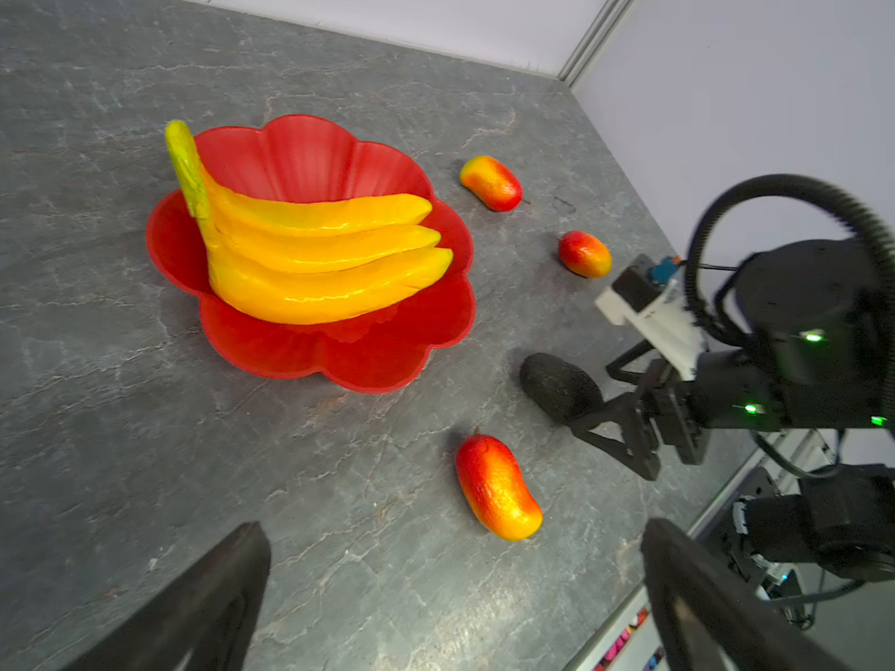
**Question:** How far should the hand move laterally to line up with the fruit bowl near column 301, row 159?
**Answer:** Left: 13.2cm.

**Question:** What's the gripper-frame vertical offset between the gripper's line and the fruit bowl?
**Answer:** Up: 6.3cm.

**Question:** Would the hand remain short of the fruit bowl following a 80cm forward move along its axis? Reply YES or NO.
**Answer:** NO.

